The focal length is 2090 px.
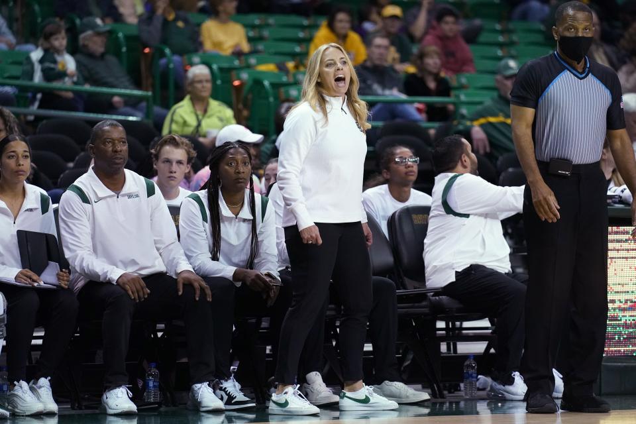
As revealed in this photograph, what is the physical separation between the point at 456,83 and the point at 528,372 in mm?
16006

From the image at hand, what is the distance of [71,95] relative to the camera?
20594mm

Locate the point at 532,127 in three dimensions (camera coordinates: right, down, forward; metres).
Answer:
(1.05, -0.41, 10.25)

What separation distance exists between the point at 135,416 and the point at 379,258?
9.83 ft

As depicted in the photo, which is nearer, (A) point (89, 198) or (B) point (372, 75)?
(A) point (89, 198)

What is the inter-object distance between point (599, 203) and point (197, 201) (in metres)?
3.02

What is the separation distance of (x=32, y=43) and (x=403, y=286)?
1226 cm

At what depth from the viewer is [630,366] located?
11.7 meters

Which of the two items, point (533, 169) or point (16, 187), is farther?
point (16, 187)

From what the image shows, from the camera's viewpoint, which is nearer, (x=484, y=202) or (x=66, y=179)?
(x=484, y=202)

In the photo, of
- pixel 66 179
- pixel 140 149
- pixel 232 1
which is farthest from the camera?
pixel 232 1

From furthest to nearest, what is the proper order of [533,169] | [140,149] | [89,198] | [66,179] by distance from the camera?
1. [140,149]
2. [66,179]
3. [89,198]
4. [533,169]

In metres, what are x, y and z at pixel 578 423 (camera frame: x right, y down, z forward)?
(1.13, 0.92, 9.08)

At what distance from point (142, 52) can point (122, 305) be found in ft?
43.8

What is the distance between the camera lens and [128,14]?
26.3 m

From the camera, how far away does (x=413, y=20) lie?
98.1 ft

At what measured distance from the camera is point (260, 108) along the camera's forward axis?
2289cm

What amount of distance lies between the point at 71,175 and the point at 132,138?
3229 mm

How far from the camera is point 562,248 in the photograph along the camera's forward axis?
10.1 m

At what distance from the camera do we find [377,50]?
23.3 meters

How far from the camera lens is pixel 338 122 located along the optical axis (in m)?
10.8

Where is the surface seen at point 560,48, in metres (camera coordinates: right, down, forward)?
(1.18, -0.80, 10.15)

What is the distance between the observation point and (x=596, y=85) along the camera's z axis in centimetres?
1022
